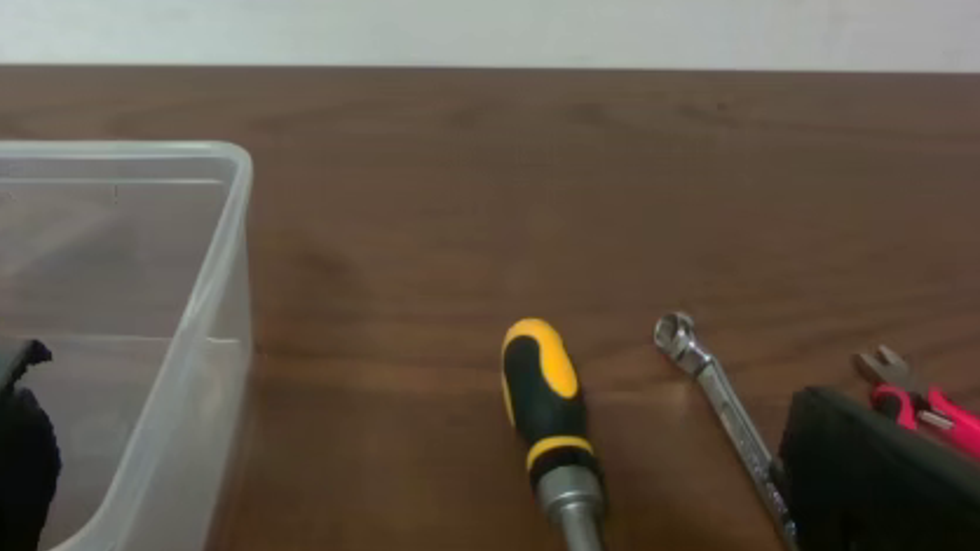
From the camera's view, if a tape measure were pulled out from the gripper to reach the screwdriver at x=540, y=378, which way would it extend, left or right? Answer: right
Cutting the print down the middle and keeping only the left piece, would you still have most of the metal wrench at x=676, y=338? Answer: no
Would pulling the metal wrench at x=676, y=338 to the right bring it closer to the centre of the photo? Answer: no
